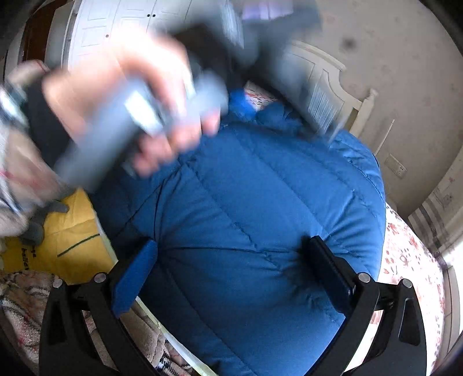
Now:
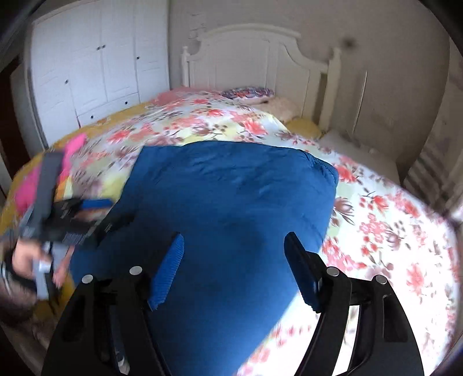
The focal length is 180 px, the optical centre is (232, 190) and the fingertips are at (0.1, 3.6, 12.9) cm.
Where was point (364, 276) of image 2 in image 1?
[389, 281]
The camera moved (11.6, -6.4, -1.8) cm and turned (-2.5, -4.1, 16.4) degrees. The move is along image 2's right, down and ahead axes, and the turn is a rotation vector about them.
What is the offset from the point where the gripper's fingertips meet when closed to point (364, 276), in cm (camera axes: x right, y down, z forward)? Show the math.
Same point in image 1: (389, 281)
Lens distortion: too large to triangulate
Estimated depth ~ 19.9 cm
Right of the camera ~ 20.5 cm
Down from the camera ~ 13.3 cm
From the fingertips = (right, down, depth) - fingertips = (20.5, 13.3, 19.9) - (0.1, 3.6, 12.9) = (20.4, 9.7, 7.0) cm
Is that point where the fingertips would close? no
